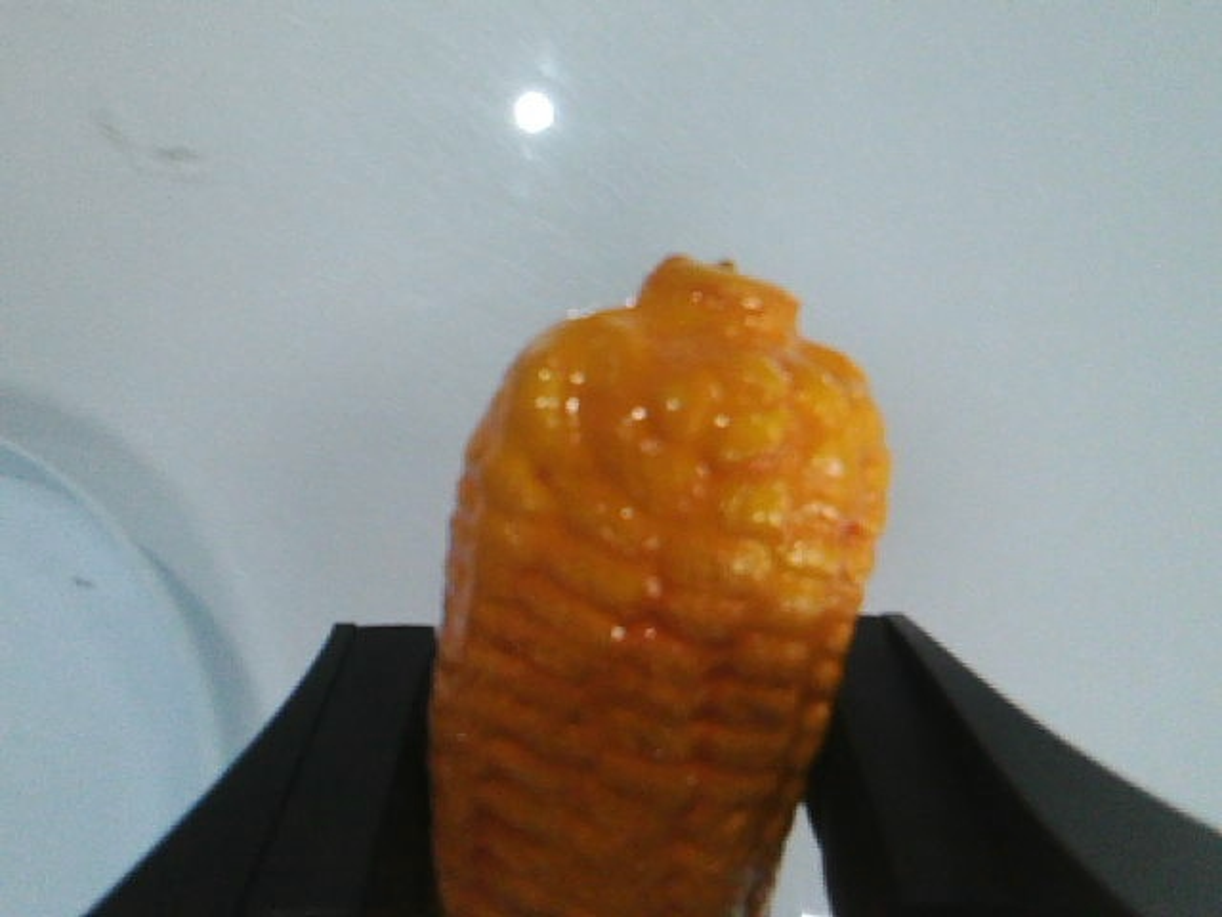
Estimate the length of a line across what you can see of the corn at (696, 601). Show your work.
Physical span ≈ 4.1 cm
Edge pixels: (450, 574), (854, 619)
Apparent span = √((854 − 450)² + (619 − 574)²) = 406 px
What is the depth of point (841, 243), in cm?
23.7
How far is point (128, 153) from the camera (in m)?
0.26
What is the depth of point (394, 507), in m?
0.24
